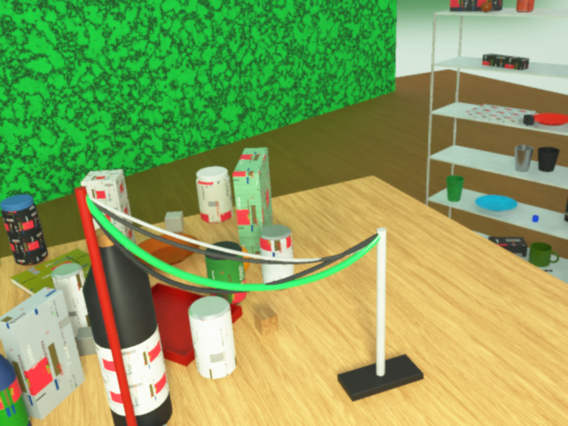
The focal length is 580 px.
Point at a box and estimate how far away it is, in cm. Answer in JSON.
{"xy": [252, 196], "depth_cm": 126.9}
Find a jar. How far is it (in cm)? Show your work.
Pixel: (24, 230)
Endpoints: (15, 196), (33, 264)
Span in pixels = sqrt((33 - 15)**2 + (264 - 196)**2) = 70 px
Real span ~ 16.1 cm
Depth = focal length * real span / span in pixels = 580 * 16.1 / 70 = 133.4 cm
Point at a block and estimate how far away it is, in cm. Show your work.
Pixel: (85, 342)
Endpoints: (81, 328), (87, 354)
Span in pixels = sqrt((87 - 81)**2 + (354 - 328)**2) = 27 px
Real span ~ 4.7 cm
Depth = focal length * real span / span in pixels = 580 * 4.7 / 27 = 101.0 cm
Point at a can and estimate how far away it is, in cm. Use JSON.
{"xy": [276, 247], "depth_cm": 113.1}
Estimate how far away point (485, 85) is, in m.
5.930
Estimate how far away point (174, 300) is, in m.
1.161
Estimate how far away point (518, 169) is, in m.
2.458
